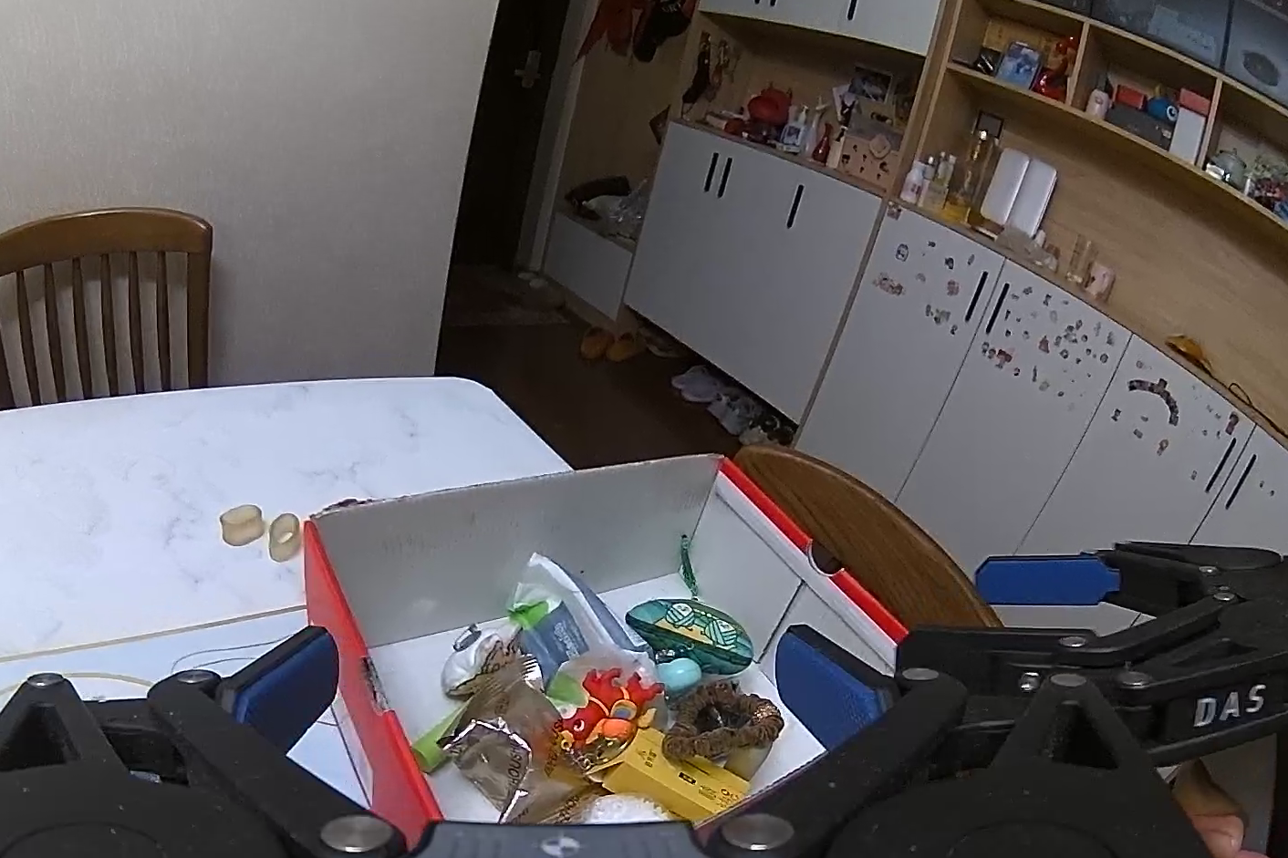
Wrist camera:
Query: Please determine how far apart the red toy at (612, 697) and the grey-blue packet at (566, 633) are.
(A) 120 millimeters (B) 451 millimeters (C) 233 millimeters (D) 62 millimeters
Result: (D) 62 millimeters
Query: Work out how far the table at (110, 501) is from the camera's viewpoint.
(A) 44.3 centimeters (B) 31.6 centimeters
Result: (A) 44.3 centimeters
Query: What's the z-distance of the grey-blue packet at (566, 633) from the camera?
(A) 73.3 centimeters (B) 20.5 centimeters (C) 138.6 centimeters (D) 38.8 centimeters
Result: (D) 38.8 centimeters
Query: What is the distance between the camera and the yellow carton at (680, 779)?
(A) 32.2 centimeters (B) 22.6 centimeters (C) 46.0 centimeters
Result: (A) 32.2 centimeters
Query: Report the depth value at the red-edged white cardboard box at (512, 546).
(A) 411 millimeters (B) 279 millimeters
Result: (A) 411 millimeters
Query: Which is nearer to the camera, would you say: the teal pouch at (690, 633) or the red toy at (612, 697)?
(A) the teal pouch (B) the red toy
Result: (B) the red toy
